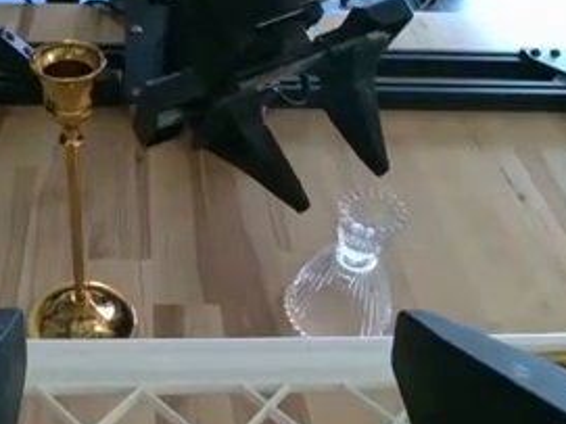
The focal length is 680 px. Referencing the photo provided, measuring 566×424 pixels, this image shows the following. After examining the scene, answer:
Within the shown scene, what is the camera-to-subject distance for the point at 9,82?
55.2 centimetres

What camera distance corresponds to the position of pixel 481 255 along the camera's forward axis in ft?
1.717

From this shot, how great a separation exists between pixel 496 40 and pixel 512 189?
0.721 feet

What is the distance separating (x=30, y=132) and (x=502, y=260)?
1.241 feet

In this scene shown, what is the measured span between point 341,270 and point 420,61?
1.033 feet

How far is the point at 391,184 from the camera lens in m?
0.566

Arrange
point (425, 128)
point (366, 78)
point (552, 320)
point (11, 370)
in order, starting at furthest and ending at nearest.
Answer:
1. point (425, 128)
2. point (552, 320)
3. point (366, 78)
4. point (11, 370)

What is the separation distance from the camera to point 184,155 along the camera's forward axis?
1.801 ft

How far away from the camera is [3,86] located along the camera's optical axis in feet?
1.804

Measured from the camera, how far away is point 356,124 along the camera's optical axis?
42.5 centimetres

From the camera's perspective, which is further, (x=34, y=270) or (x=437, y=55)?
(x=437, y=55)

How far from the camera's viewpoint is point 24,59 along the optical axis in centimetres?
53.8

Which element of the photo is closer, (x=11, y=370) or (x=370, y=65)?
(x=11, y=370)

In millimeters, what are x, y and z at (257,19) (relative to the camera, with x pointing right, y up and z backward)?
(-15, 107, -378)

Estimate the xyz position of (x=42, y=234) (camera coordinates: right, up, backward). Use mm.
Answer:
(-171, -16, -460)

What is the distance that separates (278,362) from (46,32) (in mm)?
521

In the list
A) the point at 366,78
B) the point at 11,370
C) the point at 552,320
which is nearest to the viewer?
the point at 11,370

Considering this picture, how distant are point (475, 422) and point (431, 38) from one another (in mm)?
681

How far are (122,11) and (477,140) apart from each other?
1.211 feet

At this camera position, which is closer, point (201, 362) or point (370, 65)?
point (201, 362)

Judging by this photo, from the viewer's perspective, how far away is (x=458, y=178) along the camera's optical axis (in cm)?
58.4

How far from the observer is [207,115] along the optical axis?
0.389 meters

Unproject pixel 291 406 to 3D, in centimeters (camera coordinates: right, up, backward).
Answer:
(0.3, -11.3, -40.0)
